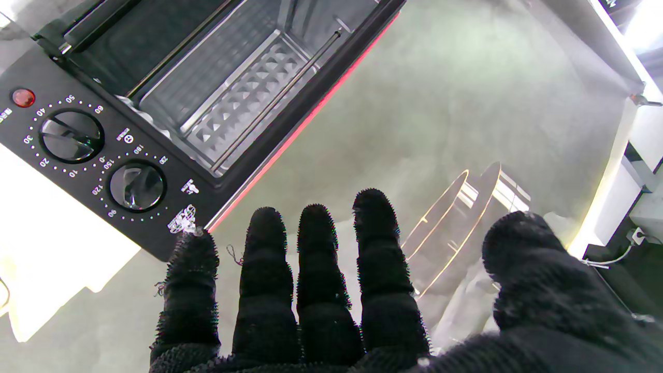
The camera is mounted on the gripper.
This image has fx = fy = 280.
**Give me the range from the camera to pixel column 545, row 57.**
96.3 centimeters.

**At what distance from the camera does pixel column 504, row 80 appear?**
88.3 centimeters.

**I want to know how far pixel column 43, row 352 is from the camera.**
47.5 centimeters.

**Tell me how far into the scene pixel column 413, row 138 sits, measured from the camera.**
75.7 centimeters.

